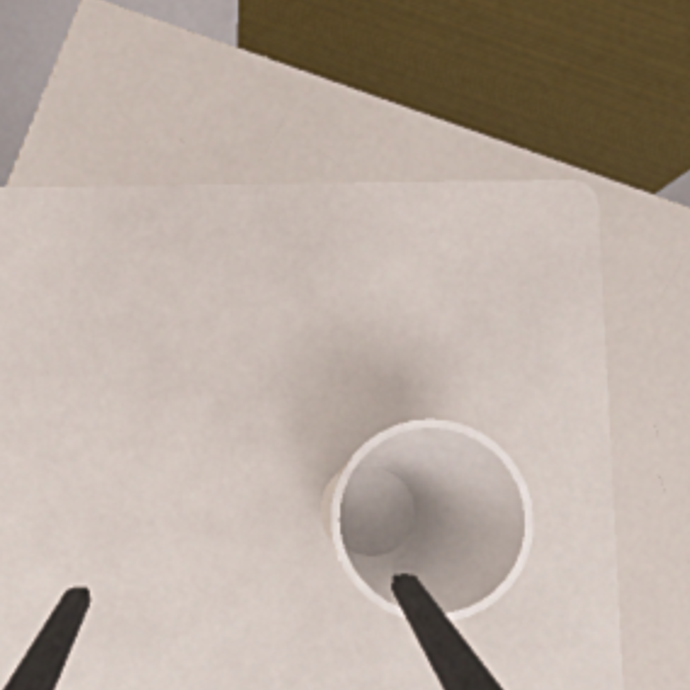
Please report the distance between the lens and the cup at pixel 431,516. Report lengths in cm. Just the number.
24.1

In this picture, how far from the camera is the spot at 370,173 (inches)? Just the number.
12.2

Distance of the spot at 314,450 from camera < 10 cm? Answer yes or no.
no

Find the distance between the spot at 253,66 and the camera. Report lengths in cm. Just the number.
31.1

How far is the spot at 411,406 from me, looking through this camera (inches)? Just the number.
10.8

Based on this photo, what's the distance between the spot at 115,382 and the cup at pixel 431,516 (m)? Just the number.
0.174

